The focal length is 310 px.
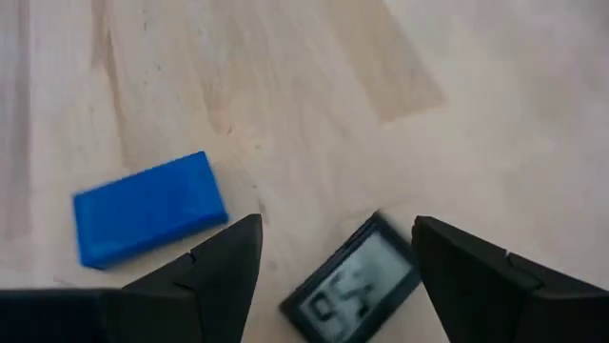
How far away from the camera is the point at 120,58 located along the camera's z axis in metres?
0.192

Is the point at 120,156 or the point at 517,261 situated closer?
the point at 517,261

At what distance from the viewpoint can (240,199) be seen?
157 millimetres

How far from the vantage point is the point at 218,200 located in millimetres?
140

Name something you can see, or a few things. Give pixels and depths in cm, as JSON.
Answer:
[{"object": "display", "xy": [357, 285], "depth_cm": 13.2}, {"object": "blue block", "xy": [147, 207], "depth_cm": 13.6}]

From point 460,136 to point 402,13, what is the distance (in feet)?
0.347

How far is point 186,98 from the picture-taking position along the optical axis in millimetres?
182

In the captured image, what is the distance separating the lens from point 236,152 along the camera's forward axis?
0.552 ft

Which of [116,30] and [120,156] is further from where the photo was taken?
[116,30]

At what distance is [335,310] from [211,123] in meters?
0.118

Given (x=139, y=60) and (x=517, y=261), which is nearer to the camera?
(x=517, y=261)

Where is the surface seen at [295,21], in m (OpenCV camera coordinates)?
(-0.007, -0.105, 0.213)

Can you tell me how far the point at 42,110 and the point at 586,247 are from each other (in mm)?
304

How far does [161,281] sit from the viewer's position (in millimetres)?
61

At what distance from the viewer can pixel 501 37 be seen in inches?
8.59

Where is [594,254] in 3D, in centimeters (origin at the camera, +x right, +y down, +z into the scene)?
(14.7, 4.2, 15.5)

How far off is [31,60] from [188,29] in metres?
0.096

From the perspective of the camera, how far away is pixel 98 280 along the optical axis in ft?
0.452
